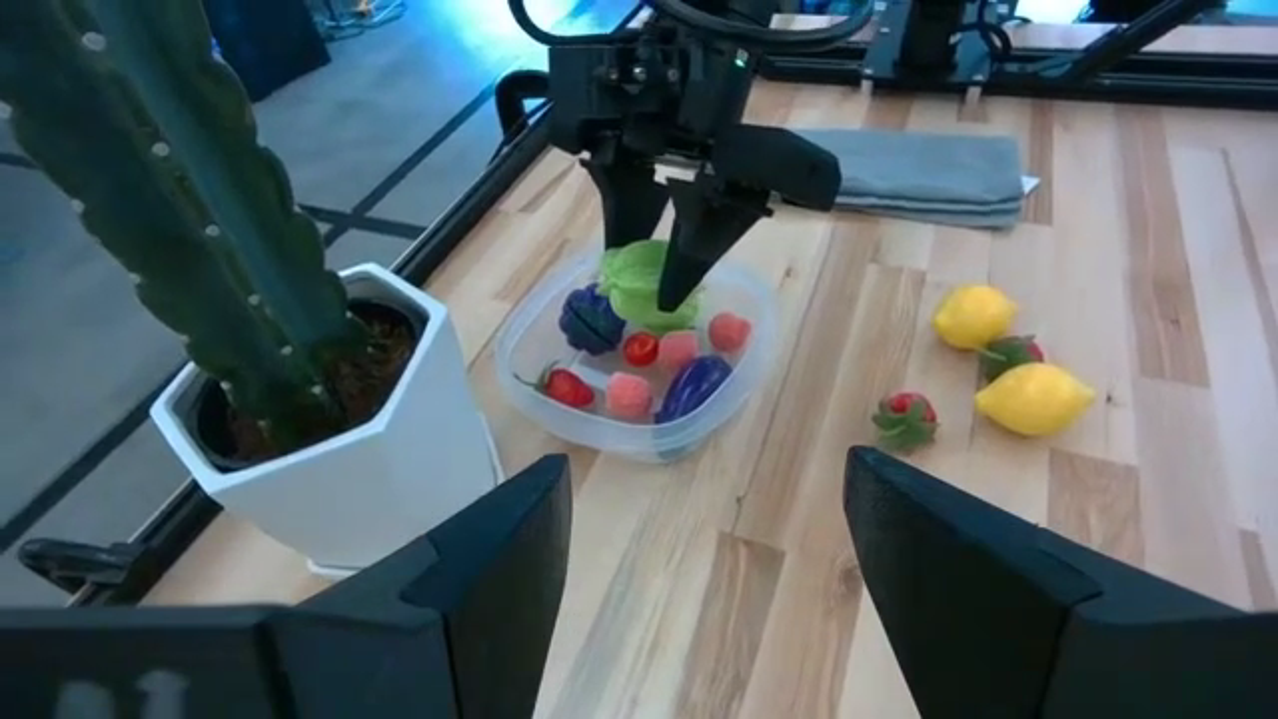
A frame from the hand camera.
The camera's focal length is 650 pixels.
I'm about to grab the strawberry near (907, 426). How wide is it?
a) 6 cm
b) 1 cm
c) 3 cm
d) 2 cm
c
Along the viewing direction, how far away is the grey cloth?
a) 36 cm
b) 57 cm
c) 89 cm
b
Give me the range from the camera to the strawberry near (907, 426).
a) 11 cm
b) 20 cm
c) 38 cm
c
